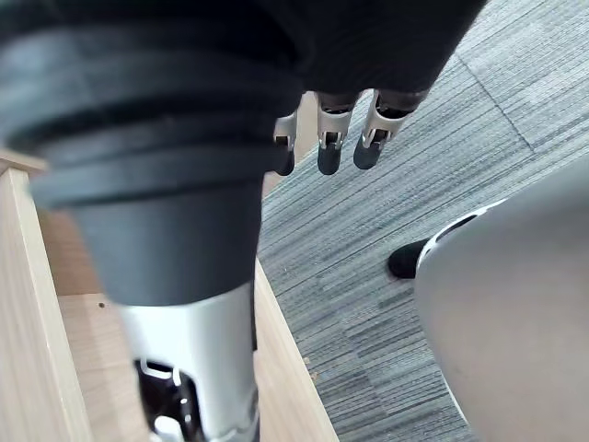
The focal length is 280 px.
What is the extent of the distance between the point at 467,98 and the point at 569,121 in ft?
0.574

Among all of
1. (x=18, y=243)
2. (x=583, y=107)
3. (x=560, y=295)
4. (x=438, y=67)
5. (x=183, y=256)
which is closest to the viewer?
(x=183, y=256)

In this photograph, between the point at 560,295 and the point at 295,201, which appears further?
the point at 295,201

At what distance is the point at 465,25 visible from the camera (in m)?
0.065

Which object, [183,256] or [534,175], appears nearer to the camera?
[183,256]

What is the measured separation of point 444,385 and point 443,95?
0.578 metres

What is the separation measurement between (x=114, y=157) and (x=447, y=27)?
0.077 m

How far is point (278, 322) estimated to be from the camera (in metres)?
0.622

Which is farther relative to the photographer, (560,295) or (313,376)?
(313,376)

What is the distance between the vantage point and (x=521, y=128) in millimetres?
518

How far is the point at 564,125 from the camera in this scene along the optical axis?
491 mm

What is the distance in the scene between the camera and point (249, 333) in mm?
63

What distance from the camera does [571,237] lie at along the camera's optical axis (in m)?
0.122

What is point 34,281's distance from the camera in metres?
0.225

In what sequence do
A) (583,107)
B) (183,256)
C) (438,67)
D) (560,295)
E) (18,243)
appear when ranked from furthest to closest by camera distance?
(583,107) → (18,243) → (560,295) → (438,67) → (183,256)

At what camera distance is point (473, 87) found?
21.93 inches

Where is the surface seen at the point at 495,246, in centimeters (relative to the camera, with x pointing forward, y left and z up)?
(14.6, -11.0, -0.7)

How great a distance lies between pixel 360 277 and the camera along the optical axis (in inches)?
23.53

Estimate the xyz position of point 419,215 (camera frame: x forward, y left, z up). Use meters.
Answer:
(0.567, -0.270, 0.033)

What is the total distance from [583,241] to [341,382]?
56.3 cm

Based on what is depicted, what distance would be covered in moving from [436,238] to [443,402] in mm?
487

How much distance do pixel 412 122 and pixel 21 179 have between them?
0.650 m

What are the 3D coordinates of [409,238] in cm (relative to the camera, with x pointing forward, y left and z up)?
(56.9, -25.2, -1.2)
